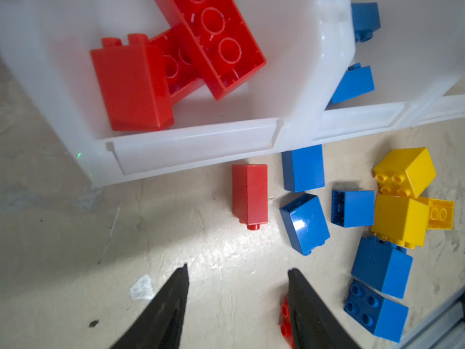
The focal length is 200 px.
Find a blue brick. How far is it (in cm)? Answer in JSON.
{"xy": [301, 212], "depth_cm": 16.4}
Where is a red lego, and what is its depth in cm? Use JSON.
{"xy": [208, 26], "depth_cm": 10.8}
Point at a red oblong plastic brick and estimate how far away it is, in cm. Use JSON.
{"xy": [129, 66], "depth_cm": 10.0}
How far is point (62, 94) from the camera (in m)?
0.066
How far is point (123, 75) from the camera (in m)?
0.101
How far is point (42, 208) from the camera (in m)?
0.119
